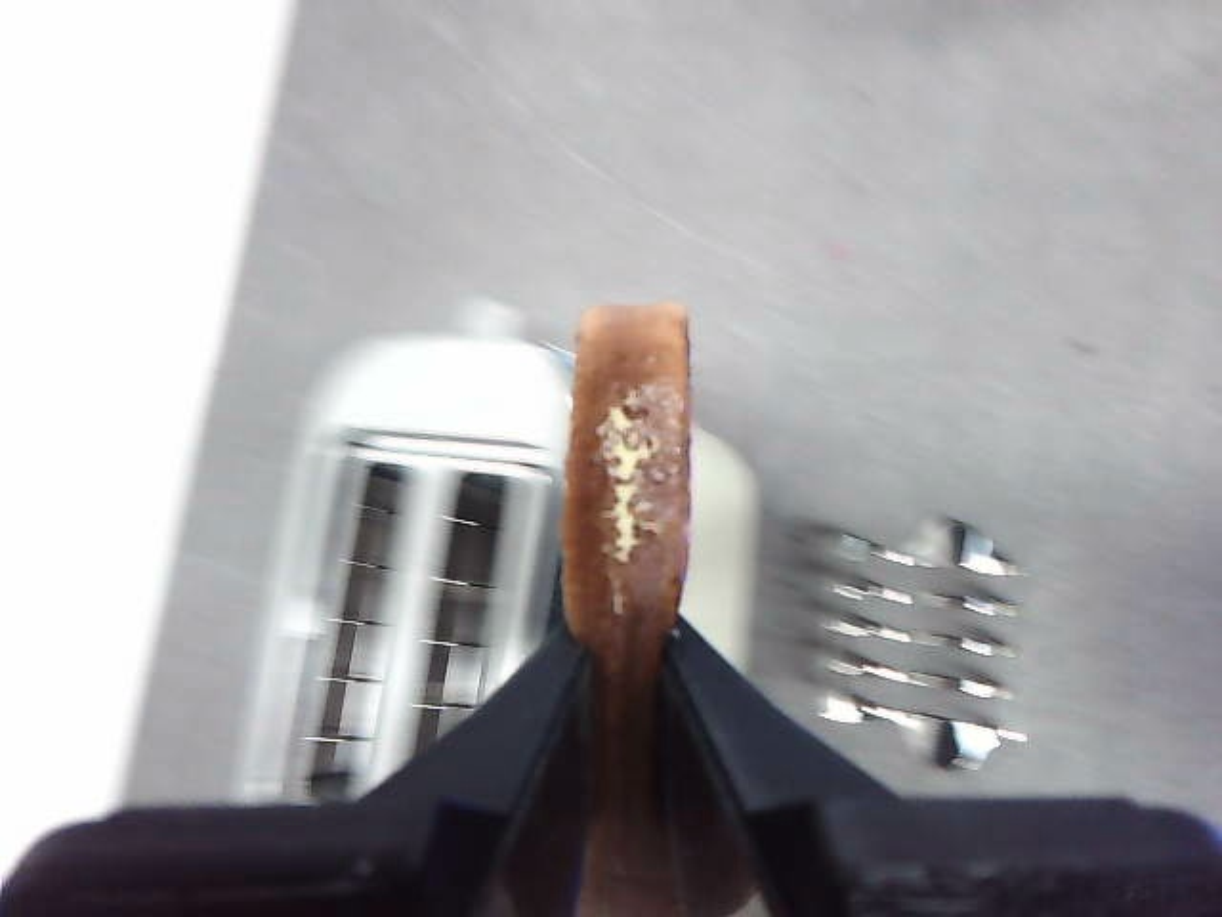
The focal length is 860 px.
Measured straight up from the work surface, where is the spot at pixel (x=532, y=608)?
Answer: 17.9 centimetres
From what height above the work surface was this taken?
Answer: 44.7 centimetres
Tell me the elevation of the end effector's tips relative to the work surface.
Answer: 32.8 centimetres
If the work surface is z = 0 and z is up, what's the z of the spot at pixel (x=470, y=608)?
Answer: 15.6 centimetres
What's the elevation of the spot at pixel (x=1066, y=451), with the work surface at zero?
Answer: 0.0 centimetres
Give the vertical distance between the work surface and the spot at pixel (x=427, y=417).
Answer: 17.8 centimetres
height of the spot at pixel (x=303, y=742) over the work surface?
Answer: 17.5 centimetres
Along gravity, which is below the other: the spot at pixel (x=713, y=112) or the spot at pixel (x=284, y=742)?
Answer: the spot at pixel (x=713, y=112)
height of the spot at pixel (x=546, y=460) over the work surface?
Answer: 17.8 centimetres
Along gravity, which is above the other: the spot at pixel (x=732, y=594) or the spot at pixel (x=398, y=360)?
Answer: the spot at pixel (x=398, y=360)
